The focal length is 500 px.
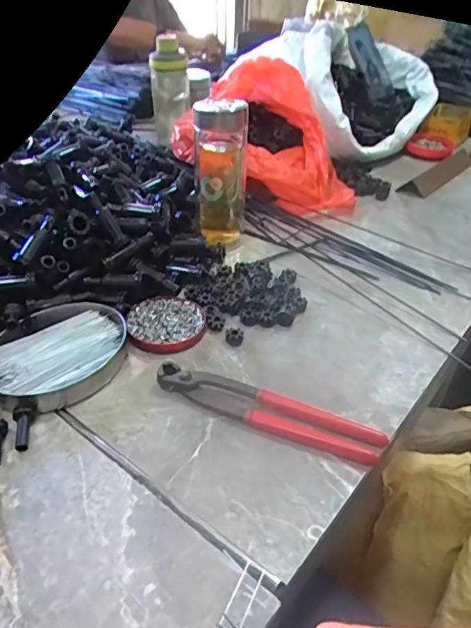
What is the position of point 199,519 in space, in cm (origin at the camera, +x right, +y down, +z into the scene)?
(-2.6, 14.6, 35.4)

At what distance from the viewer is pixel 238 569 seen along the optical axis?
1.074 feet

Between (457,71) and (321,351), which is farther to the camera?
(457,71)

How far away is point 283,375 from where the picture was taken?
473mm

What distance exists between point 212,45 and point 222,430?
4.269 feet

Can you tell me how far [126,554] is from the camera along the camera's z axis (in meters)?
0.33

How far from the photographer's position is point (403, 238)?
2.263ft

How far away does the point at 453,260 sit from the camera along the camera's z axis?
637 millimetres

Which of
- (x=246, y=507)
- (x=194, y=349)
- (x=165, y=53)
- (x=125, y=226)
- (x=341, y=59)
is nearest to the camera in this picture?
(x=246, y=507)

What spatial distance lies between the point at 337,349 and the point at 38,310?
302mm

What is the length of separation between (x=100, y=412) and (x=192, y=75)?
807 mm

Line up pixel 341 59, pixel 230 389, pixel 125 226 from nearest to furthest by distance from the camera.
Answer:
pixel 230 389
pixel 125 226
pixel 341 59

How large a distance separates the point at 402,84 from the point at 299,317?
2.402ft

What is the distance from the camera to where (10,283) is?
0.49 m

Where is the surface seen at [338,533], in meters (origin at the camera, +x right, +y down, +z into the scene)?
(0.125, 0.266, 0.602)

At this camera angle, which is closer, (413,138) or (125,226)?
(125,226)

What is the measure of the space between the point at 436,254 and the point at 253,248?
241 mm

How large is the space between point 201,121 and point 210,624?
48.5cm

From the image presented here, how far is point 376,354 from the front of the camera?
0.50 m

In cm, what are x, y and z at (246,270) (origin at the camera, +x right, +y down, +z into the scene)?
(1.4, -5.2, 59.8)

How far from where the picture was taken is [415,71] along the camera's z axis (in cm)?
102.9

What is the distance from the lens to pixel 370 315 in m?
0.55

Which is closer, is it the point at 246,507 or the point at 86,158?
the point at 246,507
